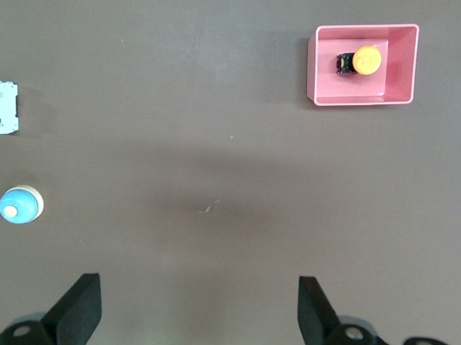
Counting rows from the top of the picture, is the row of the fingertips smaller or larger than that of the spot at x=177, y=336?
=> The row number is smaller for the fingertips.
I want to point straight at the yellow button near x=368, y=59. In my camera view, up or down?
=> Shift up.
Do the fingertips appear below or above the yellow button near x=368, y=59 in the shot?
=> In the shot, the fingertips are below the yellow button near x=368, y=59.
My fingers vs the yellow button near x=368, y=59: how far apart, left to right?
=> I'd say 8.2 inches to the right.
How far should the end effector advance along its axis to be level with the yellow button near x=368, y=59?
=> About 12.2 inches.
